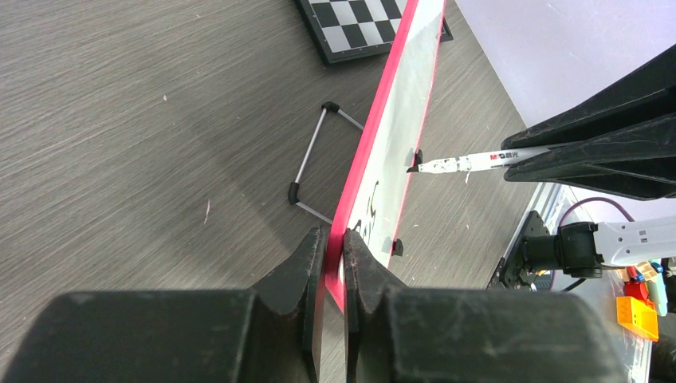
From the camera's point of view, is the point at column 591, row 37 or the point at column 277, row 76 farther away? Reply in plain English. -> The point at column 591, row 37 sits farther back.
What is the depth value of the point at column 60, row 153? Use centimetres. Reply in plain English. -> Somewhere near 28.9 centimetres.
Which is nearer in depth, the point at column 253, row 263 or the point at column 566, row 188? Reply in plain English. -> The point at column 253, row 263 is closer to the camera.
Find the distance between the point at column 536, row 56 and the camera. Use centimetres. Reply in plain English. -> Around 71.0 centimetres.
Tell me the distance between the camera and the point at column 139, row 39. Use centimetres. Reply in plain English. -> The camera is 34.5 centimetres from the point at column 139, row 39.
